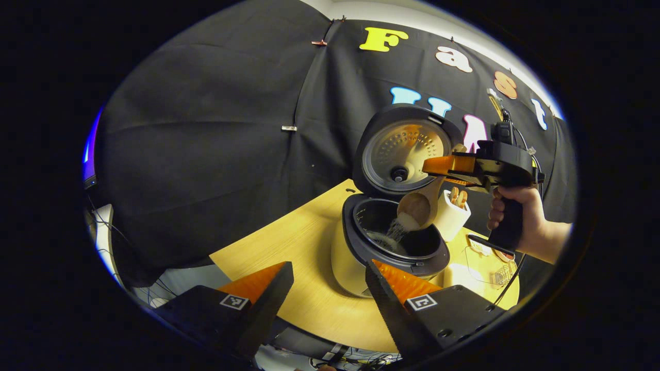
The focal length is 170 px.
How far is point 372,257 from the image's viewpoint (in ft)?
0.755

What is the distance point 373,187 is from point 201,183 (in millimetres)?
723

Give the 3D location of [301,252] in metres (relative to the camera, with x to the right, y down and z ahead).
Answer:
(-0.070, 0.183, 0.380)

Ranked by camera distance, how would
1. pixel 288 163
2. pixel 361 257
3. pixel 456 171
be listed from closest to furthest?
pixel 456 171
pixel 361 257
pixel 288 163

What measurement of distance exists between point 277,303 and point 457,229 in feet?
2.159

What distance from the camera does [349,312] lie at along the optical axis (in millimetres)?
240

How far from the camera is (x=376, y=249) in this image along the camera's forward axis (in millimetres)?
241

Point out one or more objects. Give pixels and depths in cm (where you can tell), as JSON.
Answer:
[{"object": "open rice cooker", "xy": [390, 247]}, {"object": "wooden spoon", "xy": [416, 208], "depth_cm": 24.1}]

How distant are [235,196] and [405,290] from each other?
890 millimetres

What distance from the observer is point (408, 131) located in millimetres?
289

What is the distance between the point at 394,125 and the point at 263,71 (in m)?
0.750

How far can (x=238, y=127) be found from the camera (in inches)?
25.26

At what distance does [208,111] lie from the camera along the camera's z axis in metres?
0.474

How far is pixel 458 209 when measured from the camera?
45.9 centimetres

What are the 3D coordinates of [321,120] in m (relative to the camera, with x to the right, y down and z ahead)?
(-0.048, -0.457, 0.897)

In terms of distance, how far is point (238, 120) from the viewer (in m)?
0.623

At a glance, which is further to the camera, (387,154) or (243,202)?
(243,202)

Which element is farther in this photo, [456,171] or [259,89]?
[259,89]
